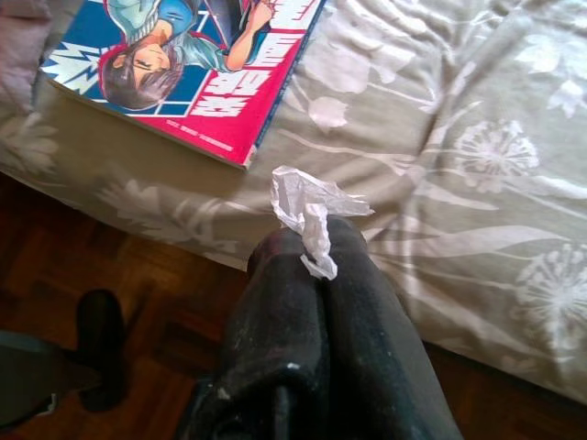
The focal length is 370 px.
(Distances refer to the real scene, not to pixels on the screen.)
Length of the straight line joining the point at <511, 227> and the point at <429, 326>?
106 mm

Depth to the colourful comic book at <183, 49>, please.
268 mm

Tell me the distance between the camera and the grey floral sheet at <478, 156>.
290 mm

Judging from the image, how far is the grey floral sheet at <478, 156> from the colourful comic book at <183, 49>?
239 mm

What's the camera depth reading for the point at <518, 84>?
296 mm

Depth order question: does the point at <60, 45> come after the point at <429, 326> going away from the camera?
no

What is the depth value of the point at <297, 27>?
280 mm

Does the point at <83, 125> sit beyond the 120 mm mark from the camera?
yes

